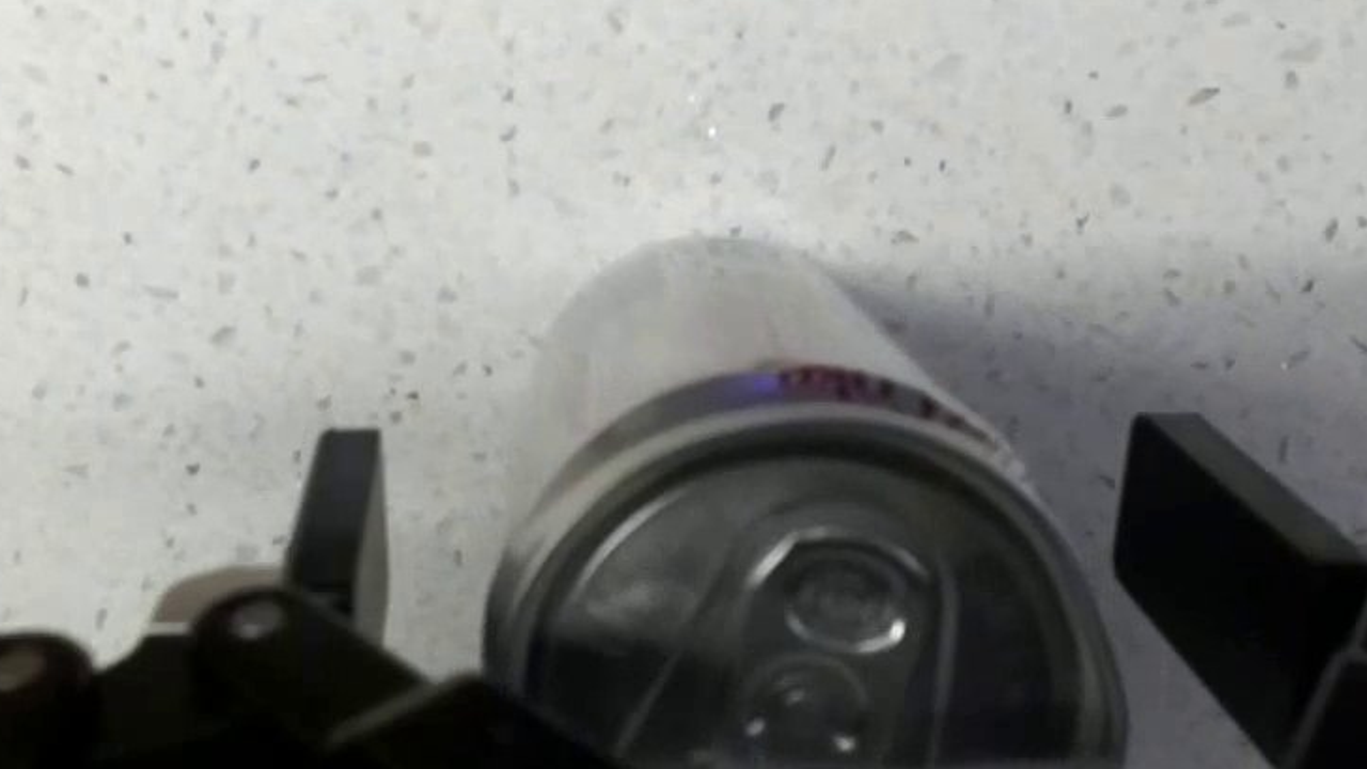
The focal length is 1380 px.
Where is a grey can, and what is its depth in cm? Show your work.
Location: (788, 583)
Endpoints: (512, 529), (1030, 488)
Apparent size = √((1030 - 512)² + (529 - 488)²) = 520 px
Real size ≈ 4.6 cm
Distance from the camera = focal length × real size / apparent size = 1380 × 4.6 / 520 = 12.2 cm
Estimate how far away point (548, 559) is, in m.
0.12
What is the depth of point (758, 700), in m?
0.12
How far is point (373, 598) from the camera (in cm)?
14.3
